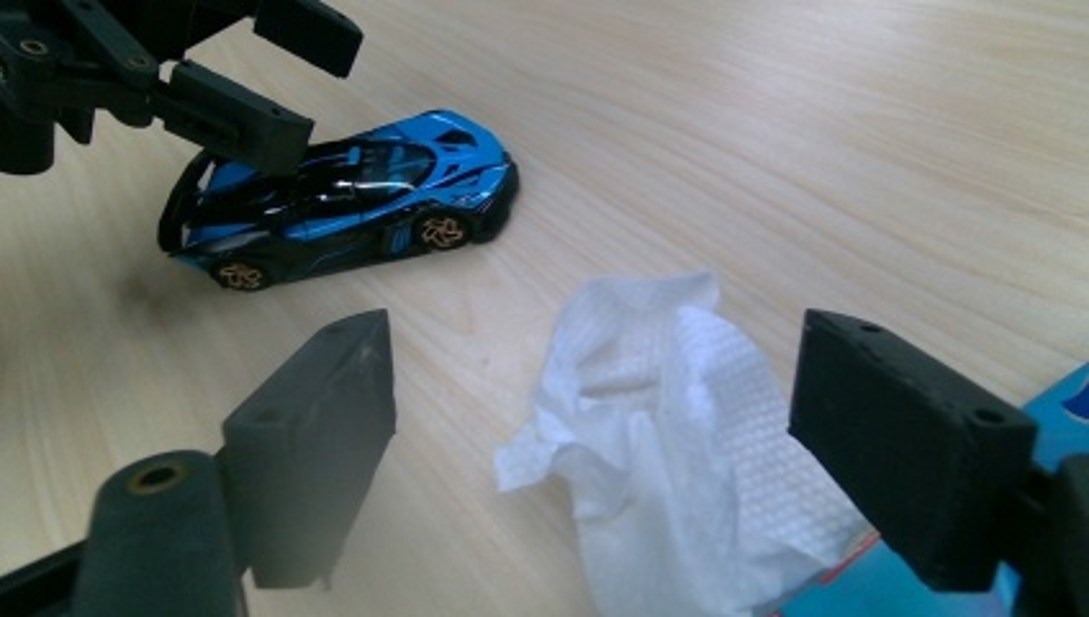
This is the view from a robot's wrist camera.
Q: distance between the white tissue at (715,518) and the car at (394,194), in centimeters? About 17.5 cm apart.
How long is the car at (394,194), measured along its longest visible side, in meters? Looks like 0.153 m.
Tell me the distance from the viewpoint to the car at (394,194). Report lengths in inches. Looks like 9.1 in.
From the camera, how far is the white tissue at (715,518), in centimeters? About 11.8 cm from the camera.
